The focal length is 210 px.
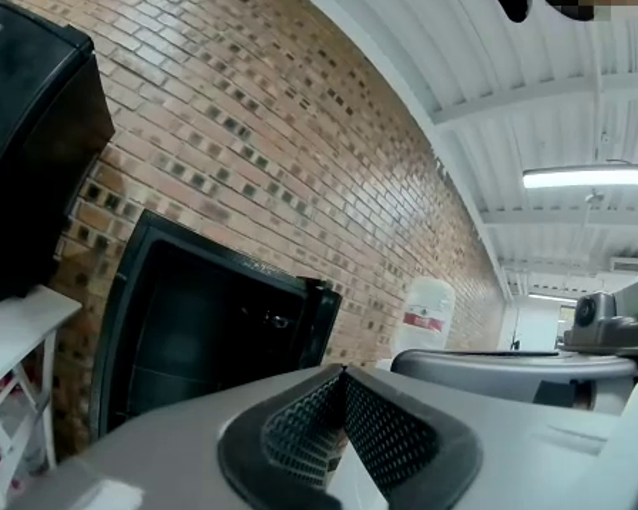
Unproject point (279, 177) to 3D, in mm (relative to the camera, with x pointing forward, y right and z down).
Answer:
(792, -150, -293)

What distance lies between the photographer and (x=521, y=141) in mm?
1311

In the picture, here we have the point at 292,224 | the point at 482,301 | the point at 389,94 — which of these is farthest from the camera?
the point at 482,301

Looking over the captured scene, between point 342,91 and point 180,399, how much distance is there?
4.677ft

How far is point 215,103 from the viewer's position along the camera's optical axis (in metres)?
0.634

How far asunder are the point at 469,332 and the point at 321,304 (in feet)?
8.993

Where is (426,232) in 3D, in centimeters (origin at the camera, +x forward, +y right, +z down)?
(142.7, 76.9, -16.6)

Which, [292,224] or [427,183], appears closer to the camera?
[292,224]

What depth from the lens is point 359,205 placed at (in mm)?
1031

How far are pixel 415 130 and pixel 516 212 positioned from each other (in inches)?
77.77

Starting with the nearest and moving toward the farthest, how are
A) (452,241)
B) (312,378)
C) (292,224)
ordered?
(312,378) → (292,224) → (452,241)

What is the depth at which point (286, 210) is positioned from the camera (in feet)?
2.673

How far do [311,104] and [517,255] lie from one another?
403.0 centimetres

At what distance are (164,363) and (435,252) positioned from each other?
67.43 inches

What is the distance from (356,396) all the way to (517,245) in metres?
4.010

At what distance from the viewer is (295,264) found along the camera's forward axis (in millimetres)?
842

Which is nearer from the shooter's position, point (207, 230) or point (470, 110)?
point (207, 230)

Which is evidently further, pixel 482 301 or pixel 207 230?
pixel 482 301

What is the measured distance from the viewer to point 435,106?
1497mm

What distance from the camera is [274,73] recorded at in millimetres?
738

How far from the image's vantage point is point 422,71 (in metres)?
1.284

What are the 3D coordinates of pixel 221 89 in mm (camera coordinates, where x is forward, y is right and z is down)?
(636, -356, -588)

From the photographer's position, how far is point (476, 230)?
2.146 meters
